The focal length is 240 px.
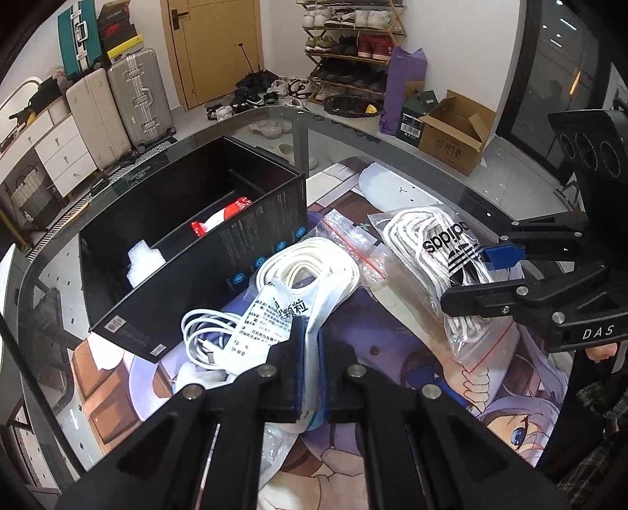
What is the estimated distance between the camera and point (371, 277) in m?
0.20

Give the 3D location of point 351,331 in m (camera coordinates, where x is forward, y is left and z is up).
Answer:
(0.171, -0.029, -0.052)

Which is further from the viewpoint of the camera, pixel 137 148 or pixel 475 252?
pixel 137 148

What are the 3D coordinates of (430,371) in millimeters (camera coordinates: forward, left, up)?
(150, -88, -82)

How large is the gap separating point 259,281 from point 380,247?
11.4 centimetres

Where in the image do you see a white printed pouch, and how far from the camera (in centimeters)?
(274, 318), 13.7 centimeters

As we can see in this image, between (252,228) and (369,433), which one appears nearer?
(369,433)

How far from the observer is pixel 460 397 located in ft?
0.44

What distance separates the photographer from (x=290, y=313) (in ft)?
0.46

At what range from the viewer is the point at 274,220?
0.17m

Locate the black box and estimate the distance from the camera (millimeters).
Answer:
(188,251), 123 millimeters

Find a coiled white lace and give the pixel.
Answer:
[311,271]

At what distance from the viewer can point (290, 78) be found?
1752mm

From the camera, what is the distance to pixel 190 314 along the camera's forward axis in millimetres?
147

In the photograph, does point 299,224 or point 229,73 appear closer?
point 299,224

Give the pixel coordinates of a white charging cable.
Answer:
(204, 328)

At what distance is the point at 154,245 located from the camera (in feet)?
0.70

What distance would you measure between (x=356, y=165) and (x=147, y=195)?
24.8cm

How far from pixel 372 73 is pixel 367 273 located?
63.39 inches

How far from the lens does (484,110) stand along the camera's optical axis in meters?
0.88

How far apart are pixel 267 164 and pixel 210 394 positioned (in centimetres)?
16.7
